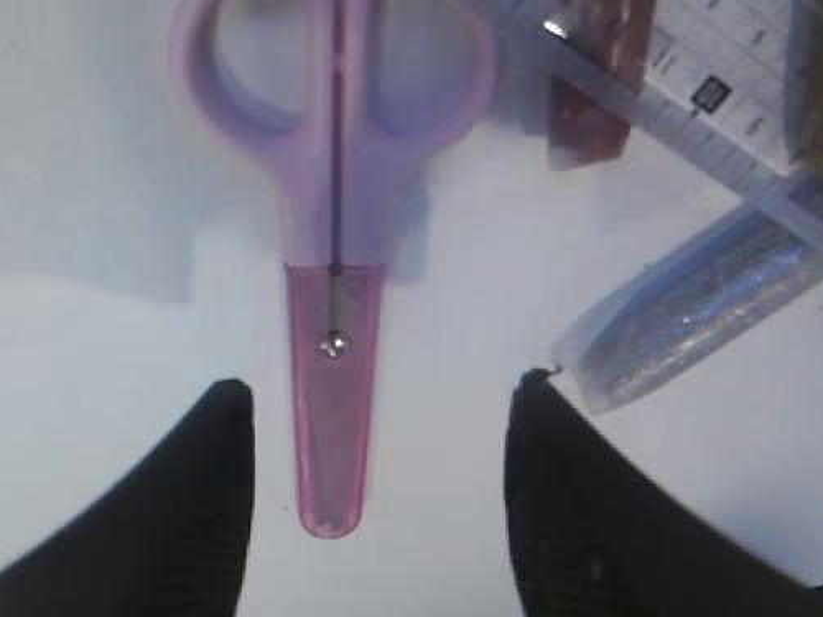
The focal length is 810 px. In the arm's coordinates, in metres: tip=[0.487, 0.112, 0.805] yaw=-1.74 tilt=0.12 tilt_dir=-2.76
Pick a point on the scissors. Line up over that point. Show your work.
Scissors: pixel (334, 218)
Going straight down, the gripper lands at: (369, 306)
Gap right in the image ≈ -0.006 m
Gap up in the image ≈ 0.018 m
Image right, in the arm's axes = (cos(yaw), sin(yaw)) = (cos(-1.74), sin(-1.74)) = (-0.168, -0.986)
Image up, in the arm's axes = (-sin(yaw), cos(yaw)) = (0.986, -0.168)
Move = gap right · image right + gap up · image up = -0.006 · (-0.168, -0.986) + 0.018 · (0.986, -0.168) = (0.019, 0.003) m
Target = tip + move = (0.487, 0.112) + (0.019, 0.003) = (0.506, 0.115) m
Distance to move = √(0.019² + 0.003²) = 0.019 m
Lined up before moving (within 0.02 m)? 0.019 < 0.02, so yes
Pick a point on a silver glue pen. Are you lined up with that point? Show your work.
Silver glue pen: pixel (730, 308)
Going straight down, the gripper lands at: (369, 306)
Gap right in the image ≈ 0.067 m
Gap up in the image ≈ 0.000 m
Image right, in the arm's axes = (cos(yaw), sin(yaw)) = (cos(-1.74), sin(-1.74)) = (-0.168, -0.986)
Image up, in the arm's axes = (-sin(yaw), cos(yaw)) = (0.986, -0.168)
Move = gap right · image right + gap up · image up = 0.067 · (-0.168, -0.986) + 0.000 · (0.986, -0.168) = (-0.011, -0.066) m
Target = tip + move = (0.487, 0.112) + (-0.011, -0.066) = (0.476, 0.046) m
Distance to move = √((-0.011)² + (-0.066)²) = 0.067 m
Lined up (within 0.02 m)? 0.067 ≥ 0.02, so no
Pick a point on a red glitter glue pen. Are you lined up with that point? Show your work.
Red glitter glue pen: pixel (606, 4)
Going straight down, the gripper lands at: (369, 306)
Gap right in the image ≈ 0.035 m
Gap up in the image ≈ 0.057 m
Image right, in the arm's axes = (cos(yaw), sin(yaw)) = (cos(-1.74), sin(-1.74)) = (-0.168, -0.986)
Image up, in the arm's axes = (-sin(yaw), cos(yaw)) = (0.986, -0.168)
Move = gap right · image right + gap up · image up = 0.035 · (-0.168, -0.986) + 0.057 · (0.986, -0.168) = (0.050, -0.044) m
Target = tip + move = (0.487, 0.112) + (0.050, -0.044) = (0.537, 0.068) m
Distance to move = √(0.050² + (-0.044)²) = 0.067 m
Lined up (within 0.02 m)? 0.067 ≥ 0.02, so no
